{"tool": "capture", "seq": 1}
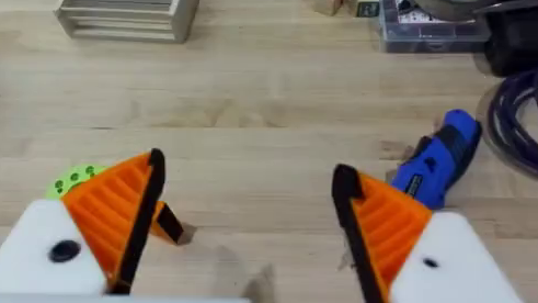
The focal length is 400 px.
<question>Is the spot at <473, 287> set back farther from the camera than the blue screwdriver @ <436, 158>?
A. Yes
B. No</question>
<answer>B. No</answer>
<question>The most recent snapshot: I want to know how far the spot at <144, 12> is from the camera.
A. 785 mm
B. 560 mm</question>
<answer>B. 560 mm</answer>
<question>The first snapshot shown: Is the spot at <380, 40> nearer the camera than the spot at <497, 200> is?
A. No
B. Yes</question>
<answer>A. No</answer>
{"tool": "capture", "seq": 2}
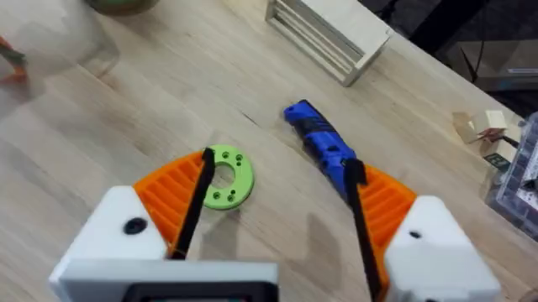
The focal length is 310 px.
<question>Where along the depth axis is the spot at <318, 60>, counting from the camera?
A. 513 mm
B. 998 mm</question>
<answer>A. 513 mm</answer>
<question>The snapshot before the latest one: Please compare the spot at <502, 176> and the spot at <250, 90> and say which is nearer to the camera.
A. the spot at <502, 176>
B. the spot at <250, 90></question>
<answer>A. the spot at <502, 176></answer>
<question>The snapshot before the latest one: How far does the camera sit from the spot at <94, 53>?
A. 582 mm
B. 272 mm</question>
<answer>A. 582 mm</answer>
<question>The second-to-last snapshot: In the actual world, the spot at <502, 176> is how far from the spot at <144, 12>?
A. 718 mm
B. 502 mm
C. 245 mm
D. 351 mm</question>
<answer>B. 502 mm</answer>
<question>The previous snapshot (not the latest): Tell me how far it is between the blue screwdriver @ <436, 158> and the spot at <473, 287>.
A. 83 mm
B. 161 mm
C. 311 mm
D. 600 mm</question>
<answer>C. 311 mm</answer>
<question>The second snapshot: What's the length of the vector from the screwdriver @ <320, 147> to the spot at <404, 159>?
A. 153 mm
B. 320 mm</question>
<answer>A. 153 mm</answer>
